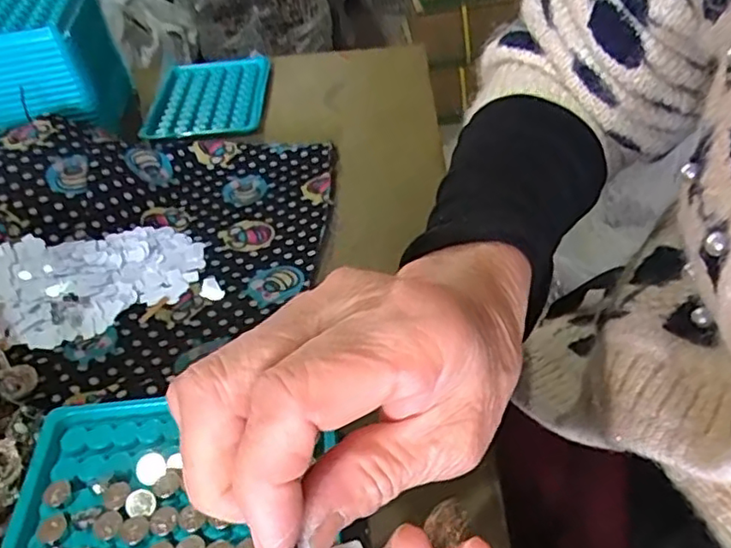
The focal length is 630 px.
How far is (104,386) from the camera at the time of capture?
32.1 centimetres

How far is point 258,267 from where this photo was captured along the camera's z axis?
0.38 m

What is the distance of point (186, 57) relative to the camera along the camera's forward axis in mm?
1694

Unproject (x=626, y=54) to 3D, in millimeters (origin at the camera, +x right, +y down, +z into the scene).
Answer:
(120, -101, 290)

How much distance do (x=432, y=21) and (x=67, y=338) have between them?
1504 mm

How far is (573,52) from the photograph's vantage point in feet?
1.01

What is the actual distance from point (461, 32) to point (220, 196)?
1.42 m

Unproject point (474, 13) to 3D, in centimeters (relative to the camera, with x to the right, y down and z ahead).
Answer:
(29.1, -69.6, 168.1)

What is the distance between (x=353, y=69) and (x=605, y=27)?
1.041 feet

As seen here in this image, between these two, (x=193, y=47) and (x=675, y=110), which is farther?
(x=193, y=47)

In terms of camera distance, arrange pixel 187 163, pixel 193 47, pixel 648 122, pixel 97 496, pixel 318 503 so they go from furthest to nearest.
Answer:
pixel 193 47
pixel 187 163
pixel 648 122
pixel 97 496
pixel 318 503

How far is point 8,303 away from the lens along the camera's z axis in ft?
1.19

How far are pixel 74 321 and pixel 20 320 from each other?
34 mm

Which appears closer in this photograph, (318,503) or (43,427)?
(318,503)

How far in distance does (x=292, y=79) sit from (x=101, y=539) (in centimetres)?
42.6

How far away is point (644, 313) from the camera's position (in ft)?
0.83

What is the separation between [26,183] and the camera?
15.61 inches

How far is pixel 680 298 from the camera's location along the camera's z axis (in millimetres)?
255

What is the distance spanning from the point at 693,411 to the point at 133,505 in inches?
8.38

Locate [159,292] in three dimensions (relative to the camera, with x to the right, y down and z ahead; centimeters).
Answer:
(-12.1, 1.1, 36.9)

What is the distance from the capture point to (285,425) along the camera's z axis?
5.83 inches

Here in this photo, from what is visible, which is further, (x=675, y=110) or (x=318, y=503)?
(x=675, y=110)

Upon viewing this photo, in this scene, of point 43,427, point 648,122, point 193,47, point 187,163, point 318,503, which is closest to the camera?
point 318,503
